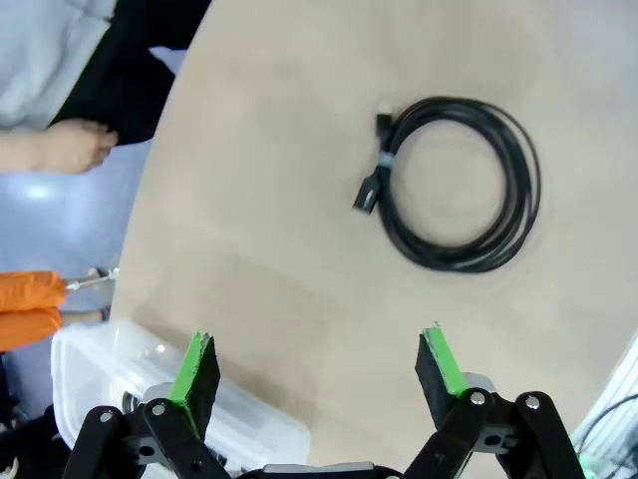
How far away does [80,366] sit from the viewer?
14.90 inches

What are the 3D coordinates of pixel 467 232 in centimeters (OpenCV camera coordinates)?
(13.8, -1.3, 31.6)

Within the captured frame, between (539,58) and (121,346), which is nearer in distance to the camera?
(539,58)

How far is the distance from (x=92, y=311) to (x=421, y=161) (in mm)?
1743

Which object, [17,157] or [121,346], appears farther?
[17,157]

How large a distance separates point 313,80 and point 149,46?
379 millimetres

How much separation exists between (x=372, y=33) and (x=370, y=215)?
0.18 metres

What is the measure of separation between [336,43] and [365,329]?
0.29 metres

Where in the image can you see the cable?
[459, 185]

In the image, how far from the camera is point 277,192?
0.36 m

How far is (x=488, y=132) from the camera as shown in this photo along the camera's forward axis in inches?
11.45

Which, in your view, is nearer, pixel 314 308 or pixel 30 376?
pixel 314 308

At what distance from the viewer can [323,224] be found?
13.78 inches

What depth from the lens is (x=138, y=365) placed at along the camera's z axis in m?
0.33

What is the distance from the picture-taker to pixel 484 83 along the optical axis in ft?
0.96

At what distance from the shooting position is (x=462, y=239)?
318 mm

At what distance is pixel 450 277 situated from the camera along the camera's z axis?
1.070 ft

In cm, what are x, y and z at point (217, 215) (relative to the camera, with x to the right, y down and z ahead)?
(-10.8, -3.3, 37.9)
